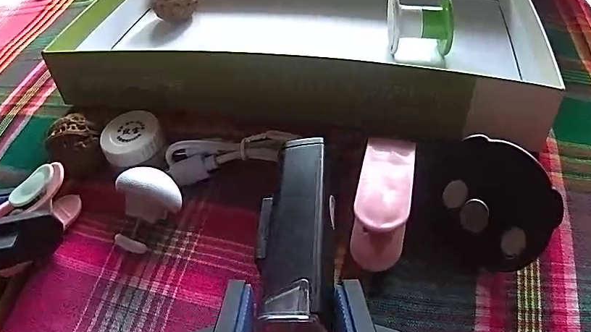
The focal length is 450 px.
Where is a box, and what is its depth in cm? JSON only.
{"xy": [321, 38], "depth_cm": 23.8}
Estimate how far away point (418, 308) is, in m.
0.136
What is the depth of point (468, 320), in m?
0.131
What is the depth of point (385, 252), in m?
0.135
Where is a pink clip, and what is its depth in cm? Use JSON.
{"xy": [390, 163], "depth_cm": 14.7}
